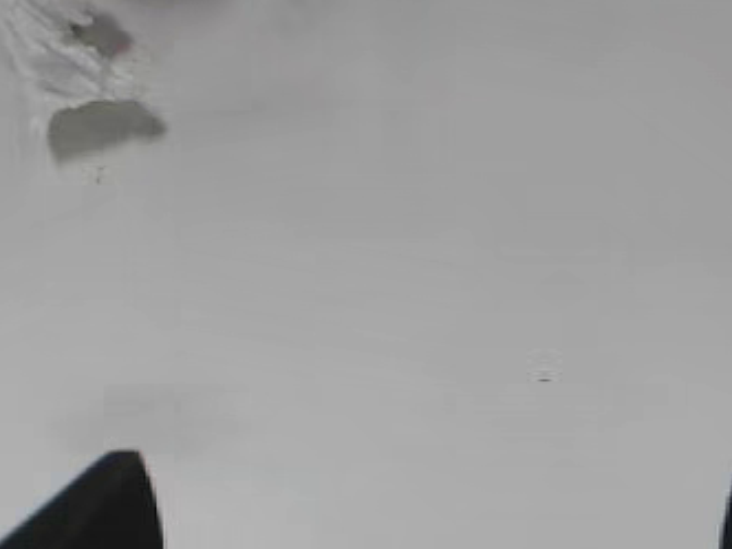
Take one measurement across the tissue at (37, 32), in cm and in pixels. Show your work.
True size ≈ 3.9 cm
Edges: (2, 46), (93, 11)
Size in pixels = sqrt((93 - 2)^2 + (46 - 11)^2) = 97 px
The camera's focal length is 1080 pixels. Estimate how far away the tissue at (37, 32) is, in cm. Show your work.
Depth = focal length * true size / size in pixels = 1080 * 3.9 / 97 = 43.4 cm
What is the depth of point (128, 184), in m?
0.43
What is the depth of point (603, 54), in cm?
48.0
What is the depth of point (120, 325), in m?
0.39
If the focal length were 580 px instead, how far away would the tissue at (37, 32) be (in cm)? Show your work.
Depth = focal length * true size / size in pixels = 580 * 3.9 / 97 = 23.3 cm
